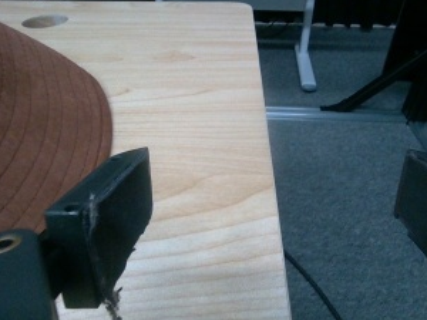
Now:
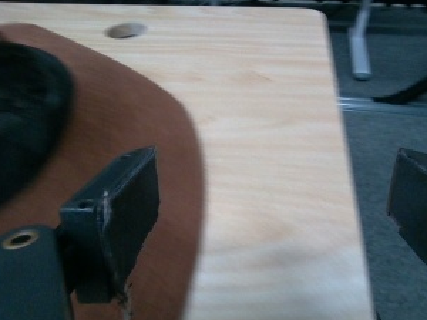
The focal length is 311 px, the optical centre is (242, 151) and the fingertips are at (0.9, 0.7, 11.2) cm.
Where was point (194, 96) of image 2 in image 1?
[111, 72]
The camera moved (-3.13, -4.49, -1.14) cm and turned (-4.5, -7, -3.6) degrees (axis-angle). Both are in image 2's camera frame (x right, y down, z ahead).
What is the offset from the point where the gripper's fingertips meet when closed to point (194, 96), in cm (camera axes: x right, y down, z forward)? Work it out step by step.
Same point in image 1: (111, 72)
Lens distortion: small
Corrected for the turn = (111, 72) rotated by (4.5, 7, 3.6) degrees = (157, 42)
Parallax in y = 42 − 96 = -54 px
Pixels from centre = 42 − 151 = -109 px
Depth = (focal length × move down − pixels from centre × move ahead) / parallax = (311 × (-4.49) − (-109) × (-1.14)) / (-54) = (-1396.39 − 124.26) / (-54) = -1520.65 / (-54) = 28.2 cm
Right of the camera = (x − centre x) × depth / focal length = (194 − 242) × 28.2 / 311 = -4.4 cm
Down from the camera = (y − centre y) × depth / focal length = (96 − 151) × 28.2 / 311 = -5.0 cm
Offset = (right, down, depth) − fingertips = (-4.4, -5.0, 28.2) − (0.9, 0.7, 11.2) = (-5.3, -5.7, 17.0) cm
Is that point where the fingertips would close? no
